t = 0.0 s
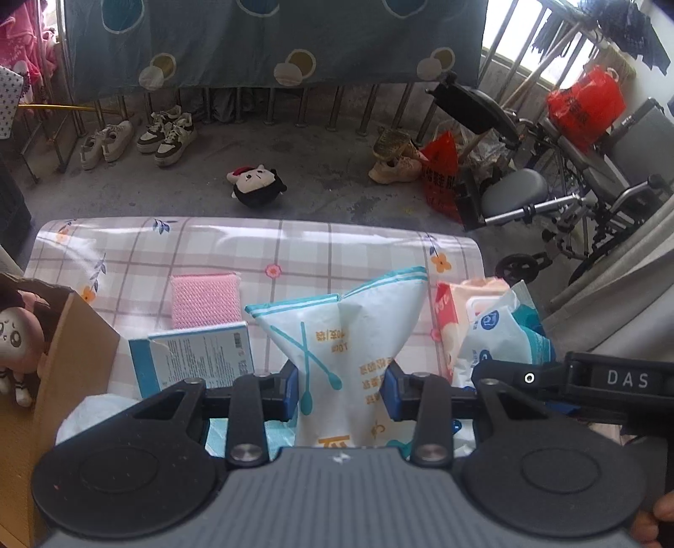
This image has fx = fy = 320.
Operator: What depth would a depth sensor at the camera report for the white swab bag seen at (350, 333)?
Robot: ~5.1 inches.
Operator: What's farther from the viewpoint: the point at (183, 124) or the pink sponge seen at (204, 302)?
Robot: The point at (183, 124).
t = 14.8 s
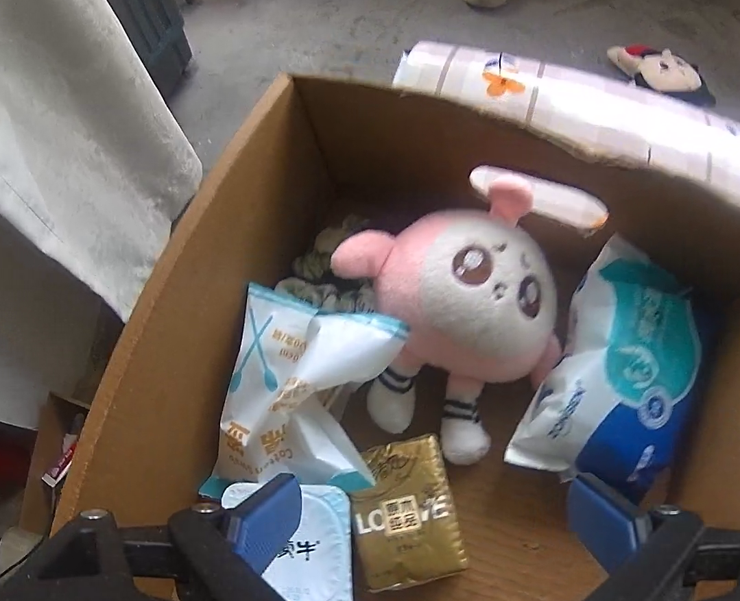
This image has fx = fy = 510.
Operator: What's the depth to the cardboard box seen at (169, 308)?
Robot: ~8.6 inches.
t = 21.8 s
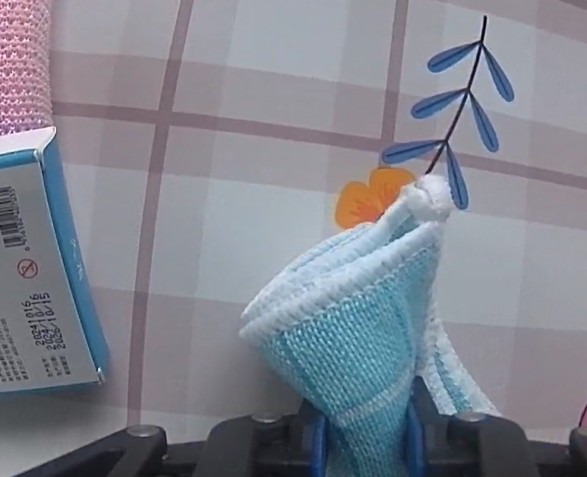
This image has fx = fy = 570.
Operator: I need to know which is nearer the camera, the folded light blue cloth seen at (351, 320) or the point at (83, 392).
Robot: The folded light blue cloth seen at (351, 320).
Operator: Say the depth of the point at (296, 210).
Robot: ~7.1 inches.
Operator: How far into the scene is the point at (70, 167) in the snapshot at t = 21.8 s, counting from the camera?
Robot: ~6.9 inches.
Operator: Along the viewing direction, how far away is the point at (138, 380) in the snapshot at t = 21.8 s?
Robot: ~6.8 inches.
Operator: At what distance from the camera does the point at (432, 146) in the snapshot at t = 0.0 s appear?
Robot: ~45.9 inches.
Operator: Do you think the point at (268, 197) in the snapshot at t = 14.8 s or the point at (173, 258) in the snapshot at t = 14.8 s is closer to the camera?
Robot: The point at (173, 258) in the snapshot at t = 14.8 s.
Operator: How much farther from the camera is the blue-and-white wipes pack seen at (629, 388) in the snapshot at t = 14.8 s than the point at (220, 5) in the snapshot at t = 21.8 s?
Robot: 1.7 inches.
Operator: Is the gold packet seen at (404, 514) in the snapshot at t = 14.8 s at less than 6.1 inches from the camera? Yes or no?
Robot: No.
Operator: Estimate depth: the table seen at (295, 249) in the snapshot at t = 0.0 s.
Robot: ~17.2 inches.
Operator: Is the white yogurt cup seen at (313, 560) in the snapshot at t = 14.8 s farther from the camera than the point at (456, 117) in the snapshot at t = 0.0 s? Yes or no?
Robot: No.
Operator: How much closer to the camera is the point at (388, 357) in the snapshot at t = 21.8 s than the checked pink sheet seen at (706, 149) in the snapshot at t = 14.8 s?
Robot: 8.3 inches.
